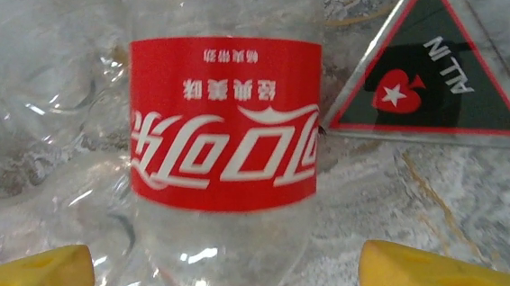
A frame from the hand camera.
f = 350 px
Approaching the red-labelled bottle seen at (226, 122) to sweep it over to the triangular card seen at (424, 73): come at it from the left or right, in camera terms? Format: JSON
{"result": "left"}

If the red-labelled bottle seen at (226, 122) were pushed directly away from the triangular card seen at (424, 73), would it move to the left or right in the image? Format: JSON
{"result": "left"}

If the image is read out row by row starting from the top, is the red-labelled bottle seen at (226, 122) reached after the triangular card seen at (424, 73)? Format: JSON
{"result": "yes"}

